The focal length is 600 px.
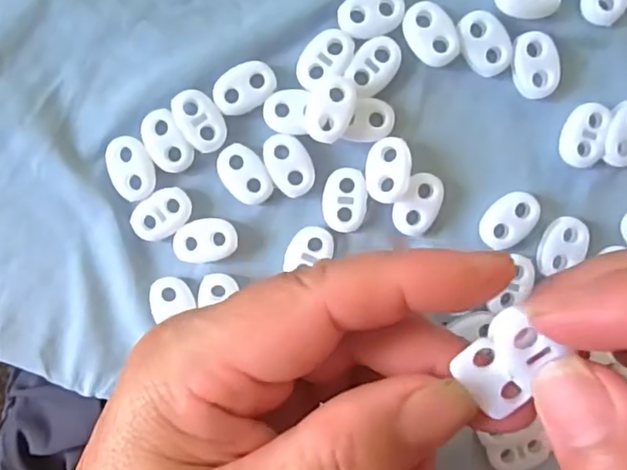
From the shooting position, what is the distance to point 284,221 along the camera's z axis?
21.2 cm

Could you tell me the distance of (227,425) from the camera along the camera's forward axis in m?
0.129

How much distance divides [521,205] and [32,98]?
174 millimetres

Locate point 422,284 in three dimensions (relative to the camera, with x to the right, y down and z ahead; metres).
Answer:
(0.023, 0.010, 0.126)

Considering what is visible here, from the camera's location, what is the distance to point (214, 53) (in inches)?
7.98

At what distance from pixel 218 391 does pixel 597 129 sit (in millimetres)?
160

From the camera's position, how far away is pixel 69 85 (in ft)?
0.672

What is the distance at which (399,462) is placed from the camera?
0.423ft

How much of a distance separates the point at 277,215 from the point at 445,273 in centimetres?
9.6

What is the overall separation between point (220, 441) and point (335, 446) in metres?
0.025

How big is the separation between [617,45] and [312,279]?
152 mm

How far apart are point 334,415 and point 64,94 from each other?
149 millimetres

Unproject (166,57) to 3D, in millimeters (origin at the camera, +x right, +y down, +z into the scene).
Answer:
(-51, -61, 203)

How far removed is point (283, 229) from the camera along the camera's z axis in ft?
0.698

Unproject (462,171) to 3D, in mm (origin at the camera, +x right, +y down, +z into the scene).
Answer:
(52, -22, 214)

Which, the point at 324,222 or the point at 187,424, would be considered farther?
the point at 324,222

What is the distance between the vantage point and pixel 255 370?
4.89 inches

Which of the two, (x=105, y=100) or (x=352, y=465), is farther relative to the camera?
(x=105, y=100)

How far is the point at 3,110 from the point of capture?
200 millimetres

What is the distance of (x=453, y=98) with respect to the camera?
0.212 meters

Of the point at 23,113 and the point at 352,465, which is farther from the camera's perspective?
the point at 23,113
